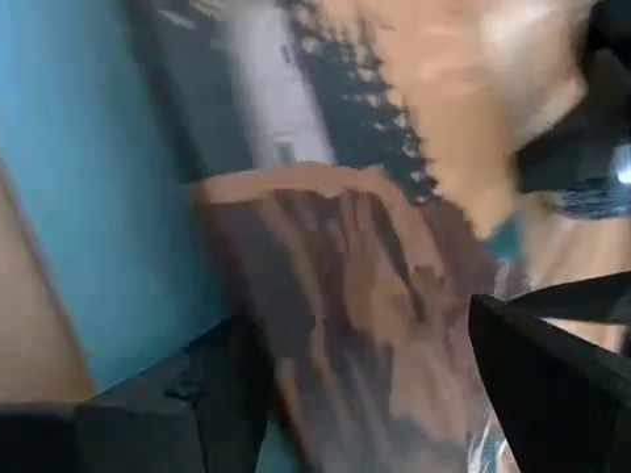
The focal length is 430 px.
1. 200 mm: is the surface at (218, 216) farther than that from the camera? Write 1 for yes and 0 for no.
0
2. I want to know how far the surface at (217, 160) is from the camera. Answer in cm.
9.2
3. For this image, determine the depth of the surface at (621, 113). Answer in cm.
16.8
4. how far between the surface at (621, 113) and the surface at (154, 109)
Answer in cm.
18.0
